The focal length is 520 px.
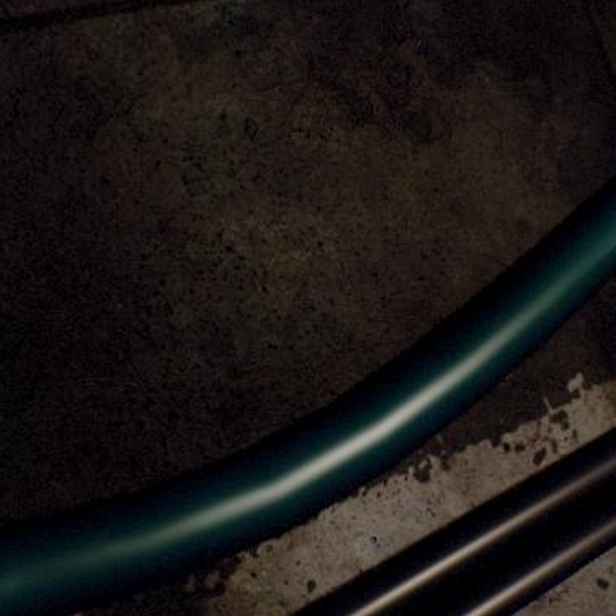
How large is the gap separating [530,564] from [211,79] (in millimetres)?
1037

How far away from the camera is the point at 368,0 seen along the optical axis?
1040 mm

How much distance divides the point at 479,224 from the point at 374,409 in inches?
19.1

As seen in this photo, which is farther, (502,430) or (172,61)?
(502,430)

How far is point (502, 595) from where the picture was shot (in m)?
0.87

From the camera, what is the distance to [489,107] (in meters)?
1.10

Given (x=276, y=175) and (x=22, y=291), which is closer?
(x=22, y=291)

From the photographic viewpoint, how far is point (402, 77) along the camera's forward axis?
106cm

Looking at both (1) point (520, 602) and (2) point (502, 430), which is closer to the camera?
(1) point (520, 602)

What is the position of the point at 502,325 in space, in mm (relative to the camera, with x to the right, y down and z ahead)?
(342, 31, 888)

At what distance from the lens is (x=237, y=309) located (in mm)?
945

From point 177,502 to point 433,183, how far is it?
2.47 ft

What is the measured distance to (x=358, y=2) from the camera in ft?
3.40

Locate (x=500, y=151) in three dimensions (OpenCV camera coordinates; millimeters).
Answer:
(423, -342, 1100)

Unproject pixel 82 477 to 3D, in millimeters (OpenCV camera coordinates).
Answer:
(-350, 267, 862)

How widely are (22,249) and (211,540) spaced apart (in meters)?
0.54

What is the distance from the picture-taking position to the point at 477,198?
1078 millimetres

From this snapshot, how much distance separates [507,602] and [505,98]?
0.99m

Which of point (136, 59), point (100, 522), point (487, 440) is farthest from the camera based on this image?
point (487, 440)

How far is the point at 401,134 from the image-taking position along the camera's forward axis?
1047 millimetres

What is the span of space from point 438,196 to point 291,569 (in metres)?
0.75

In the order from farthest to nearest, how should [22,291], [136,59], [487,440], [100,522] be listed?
1. [487,440]
2. [136,59]
3. [22,291]
4. [100,522]

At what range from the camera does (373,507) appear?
95 centimetres
